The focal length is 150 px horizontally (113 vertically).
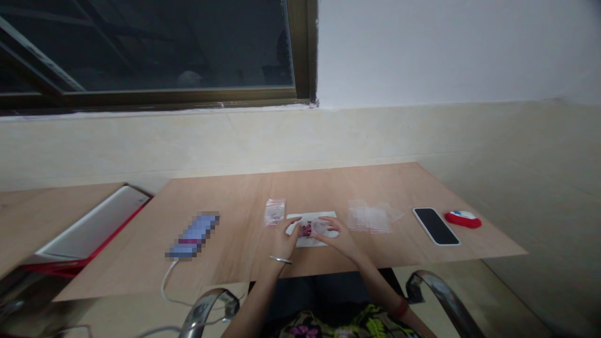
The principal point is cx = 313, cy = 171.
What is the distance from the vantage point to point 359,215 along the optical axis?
0.526m

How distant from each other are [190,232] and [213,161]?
367 millimetres

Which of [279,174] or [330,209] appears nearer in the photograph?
[330,209]

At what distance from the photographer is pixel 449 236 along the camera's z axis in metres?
0.461

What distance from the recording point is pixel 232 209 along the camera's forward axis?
1.838ft

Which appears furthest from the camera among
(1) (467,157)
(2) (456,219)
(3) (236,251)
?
(1) (467,157)

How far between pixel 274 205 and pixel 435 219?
552mm

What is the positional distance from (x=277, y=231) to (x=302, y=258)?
0.165m

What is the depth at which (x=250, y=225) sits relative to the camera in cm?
51.3

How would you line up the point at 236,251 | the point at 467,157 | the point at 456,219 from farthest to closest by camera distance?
the point at 467,157
the point at 456,219
the point at 236,251

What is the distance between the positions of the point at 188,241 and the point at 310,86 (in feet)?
2.386

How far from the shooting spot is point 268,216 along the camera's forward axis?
21.24 inches

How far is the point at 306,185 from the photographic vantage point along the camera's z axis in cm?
67.9

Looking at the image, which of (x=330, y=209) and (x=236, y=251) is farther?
(x=330, y=209)

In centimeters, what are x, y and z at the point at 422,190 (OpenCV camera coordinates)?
(45.1, 10.7, 63.4)

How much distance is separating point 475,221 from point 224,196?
2.909ft

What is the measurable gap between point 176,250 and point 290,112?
654mm

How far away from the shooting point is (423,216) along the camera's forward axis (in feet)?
1.680

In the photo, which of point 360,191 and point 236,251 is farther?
point 360,191

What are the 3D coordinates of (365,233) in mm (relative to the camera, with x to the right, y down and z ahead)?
(161, 255, 474)

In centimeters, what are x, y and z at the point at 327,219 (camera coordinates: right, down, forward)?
(3.8, 16.9, 40.3)

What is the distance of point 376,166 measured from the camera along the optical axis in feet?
2.605

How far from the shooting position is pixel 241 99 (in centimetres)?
48.0
